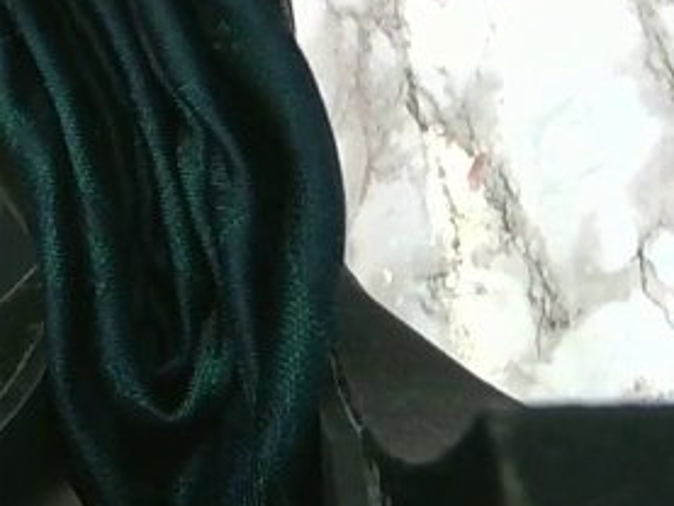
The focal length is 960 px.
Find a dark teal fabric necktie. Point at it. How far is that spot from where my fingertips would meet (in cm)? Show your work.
Where the fingertips would meet: pixel (198, 238), depth ≈ 14.9 cm
Dark teal fabric necktie: pixel (164, 125), depth ≈ 9.7 cm
Forward = object depth - fingertip depth = 9.7 - 14.9 = -5.2 cm
Right of the fingertips ≈ -0.1 cm
Down from the fingertips ≈ -1.8 cm
Straight-line distance = √(forward² + right² + down²) = √((-5.2)² + (-0.1)² + (-1.8)²) = 5.5 cm
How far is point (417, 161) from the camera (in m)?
0.401
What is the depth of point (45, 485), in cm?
8.1
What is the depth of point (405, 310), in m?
0.386
